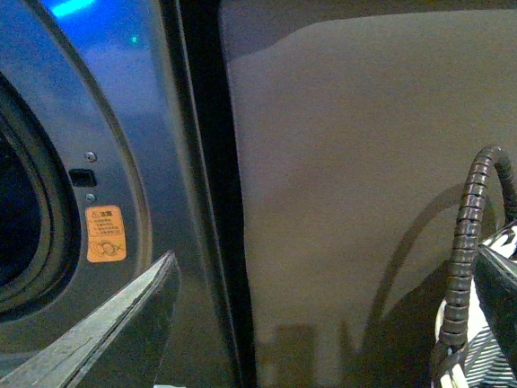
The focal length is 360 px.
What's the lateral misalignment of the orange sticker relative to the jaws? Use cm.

16.5 centimetres to the left

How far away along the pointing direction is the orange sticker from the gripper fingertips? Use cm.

approx. 16.4 centimetres

